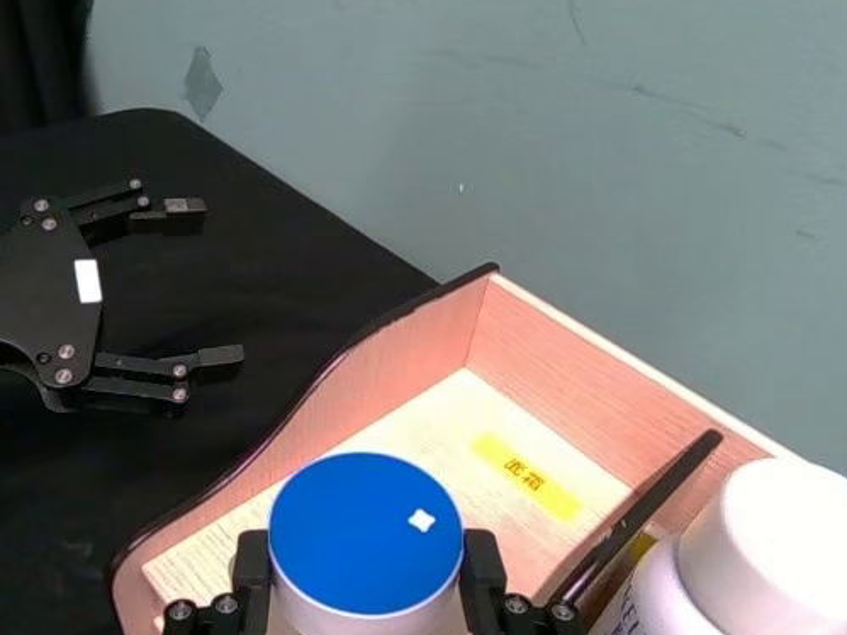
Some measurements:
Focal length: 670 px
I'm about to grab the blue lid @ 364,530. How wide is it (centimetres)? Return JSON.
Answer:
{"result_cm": 4.3}
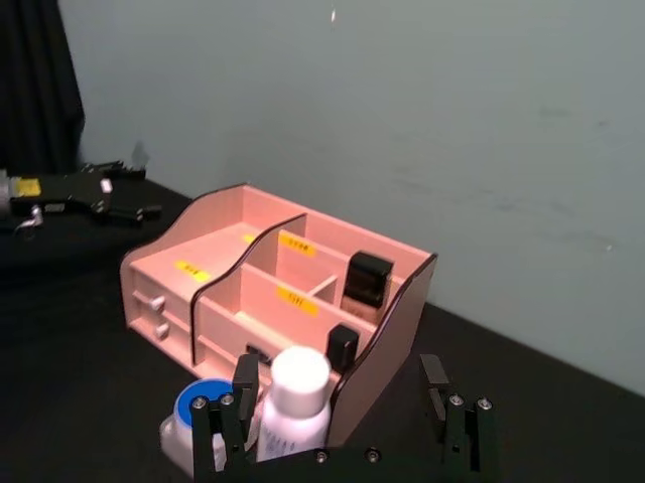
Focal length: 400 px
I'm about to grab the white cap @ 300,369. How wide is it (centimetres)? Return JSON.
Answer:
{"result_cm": 3.2}
